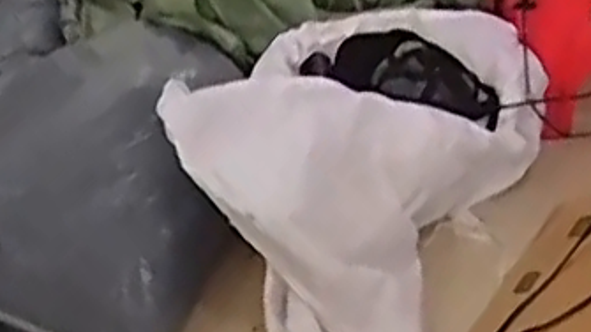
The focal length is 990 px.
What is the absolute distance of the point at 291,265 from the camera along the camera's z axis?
1.161 metres

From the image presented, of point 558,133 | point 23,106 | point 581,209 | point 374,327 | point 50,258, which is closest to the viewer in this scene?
point 581,209

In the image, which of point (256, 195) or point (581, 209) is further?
point (256, 195)

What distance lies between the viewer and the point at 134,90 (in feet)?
4.705

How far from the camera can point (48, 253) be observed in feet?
4.099

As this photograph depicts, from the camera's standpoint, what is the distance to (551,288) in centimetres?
91.1

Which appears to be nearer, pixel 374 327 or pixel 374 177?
pixel 374 327

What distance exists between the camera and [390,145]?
1304 millimetres

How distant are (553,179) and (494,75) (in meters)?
0.182

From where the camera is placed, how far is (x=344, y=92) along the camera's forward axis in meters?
1.369

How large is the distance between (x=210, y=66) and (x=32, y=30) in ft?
1.334

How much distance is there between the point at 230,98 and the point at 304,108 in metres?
0.099

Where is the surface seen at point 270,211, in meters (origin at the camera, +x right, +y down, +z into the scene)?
(-0.030, 0.054, 1.200)

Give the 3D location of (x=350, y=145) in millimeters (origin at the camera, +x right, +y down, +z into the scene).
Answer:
(71, -26, 1283)

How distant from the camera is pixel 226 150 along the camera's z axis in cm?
124.6

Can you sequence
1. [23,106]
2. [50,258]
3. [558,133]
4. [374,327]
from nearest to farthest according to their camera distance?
1. [374,327]
2. [50,258]
3. [23,106]
4. [558,133]

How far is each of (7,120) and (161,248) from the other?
334 mm

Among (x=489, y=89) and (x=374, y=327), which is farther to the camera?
(x=489, y=89)

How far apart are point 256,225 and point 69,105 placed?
391mm

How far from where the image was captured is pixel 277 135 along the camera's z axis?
4.183 ft

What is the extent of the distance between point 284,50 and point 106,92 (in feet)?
0.880

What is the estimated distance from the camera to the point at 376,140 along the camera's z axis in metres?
1.304

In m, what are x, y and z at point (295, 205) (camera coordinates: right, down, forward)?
(0.000, 0.049, 1.224)
